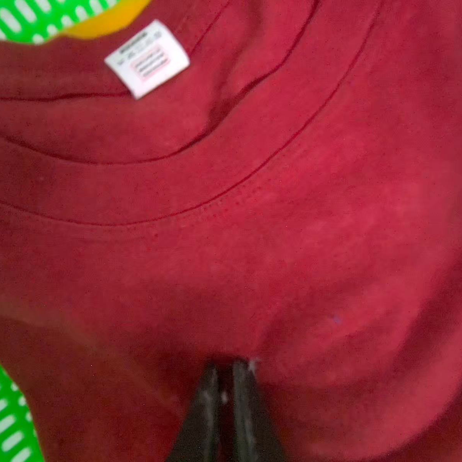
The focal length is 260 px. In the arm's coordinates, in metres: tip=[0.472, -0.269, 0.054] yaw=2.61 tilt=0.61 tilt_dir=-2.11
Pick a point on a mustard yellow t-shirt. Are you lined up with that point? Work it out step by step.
Mustard yellow t-shirt: pixel (106, 22)
Spot straight below the gripper: (228, 374)
Offset right in the image ≈ -0.052 m
Offset up in the image ≈ 0.133 m
Image right, in the arm's axes = (cos(yaw), sin(yaw)) = (cos(2.61), sin(2.61)) = (-0.862, 0.507)
Image up, in the arm's axes = (-sin(yaw), cos(yaw)) = (-0.507, -0.862)
Move = offset right × image right + offset up × image up = -0.052 × (-0.862, 0.507) + 0.133 × (-0.507, -0.862) = (-0.023, -0.141) m
Target = tip + move = (0.472, -0.269) + (-0.023, -0.141) = (0.449, -0.410) m
Distance to move = √((-0.023)² + (-0.141)²) = 0.143 m
Lined up (within 0.02 m)? 0.143 ≥ 0.02, so no
